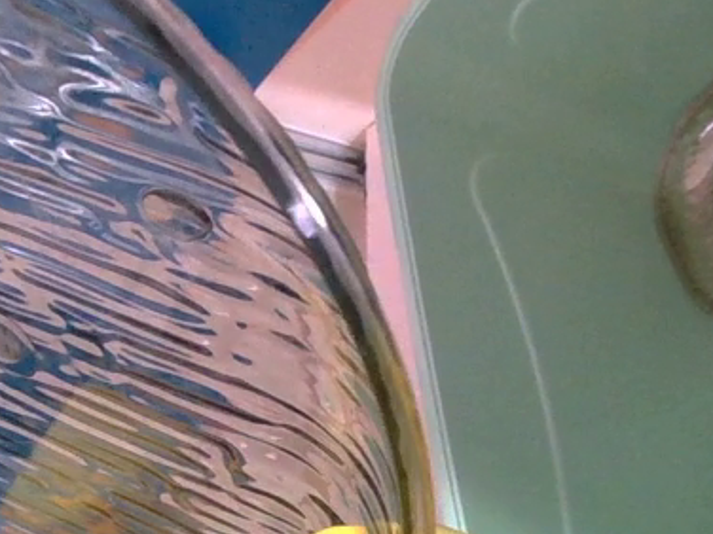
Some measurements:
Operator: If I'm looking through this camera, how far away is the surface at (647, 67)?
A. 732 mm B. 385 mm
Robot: B
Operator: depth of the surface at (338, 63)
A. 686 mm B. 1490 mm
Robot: A
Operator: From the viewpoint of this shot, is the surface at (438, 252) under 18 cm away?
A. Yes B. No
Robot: B
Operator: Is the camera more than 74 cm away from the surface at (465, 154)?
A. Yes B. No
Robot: B
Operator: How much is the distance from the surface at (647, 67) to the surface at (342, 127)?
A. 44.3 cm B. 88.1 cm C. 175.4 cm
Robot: A
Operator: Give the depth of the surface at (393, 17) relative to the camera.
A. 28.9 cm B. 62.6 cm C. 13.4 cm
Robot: B
